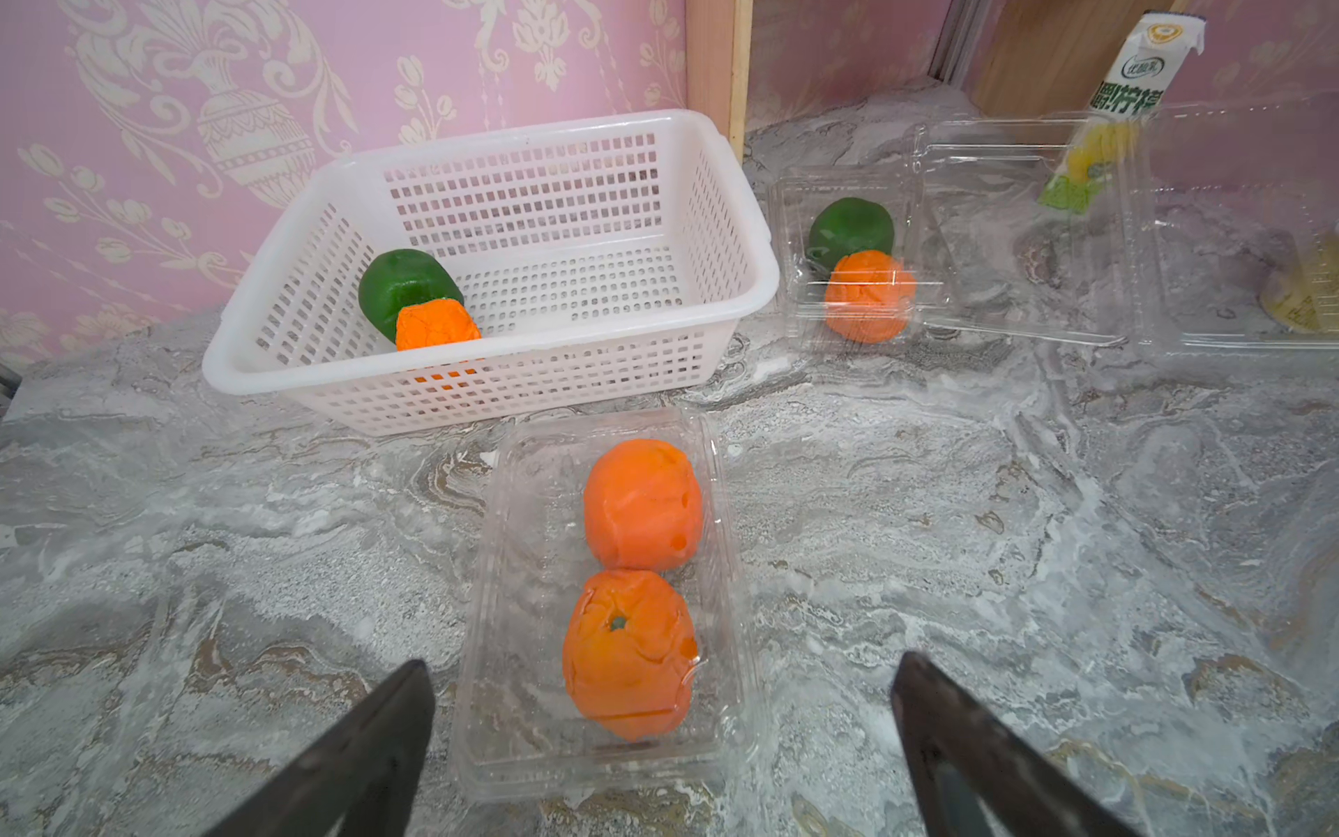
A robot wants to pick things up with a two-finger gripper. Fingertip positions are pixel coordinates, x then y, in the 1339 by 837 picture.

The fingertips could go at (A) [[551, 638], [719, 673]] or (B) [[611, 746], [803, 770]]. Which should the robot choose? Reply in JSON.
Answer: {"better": "A", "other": "slips"}

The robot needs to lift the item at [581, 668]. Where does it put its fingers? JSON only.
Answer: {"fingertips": [[552, 642], [718, 668]]}

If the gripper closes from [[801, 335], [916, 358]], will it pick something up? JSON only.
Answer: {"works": false, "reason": "misses"}

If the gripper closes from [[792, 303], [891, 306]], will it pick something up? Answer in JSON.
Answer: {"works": false, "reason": "finger_hits_object"}

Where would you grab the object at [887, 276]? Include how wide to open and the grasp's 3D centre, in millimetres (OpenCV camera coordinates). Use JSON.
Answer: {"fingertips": [[810, 305], [918, 308]], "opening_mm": 83, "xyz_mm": [160, -78, 377]}

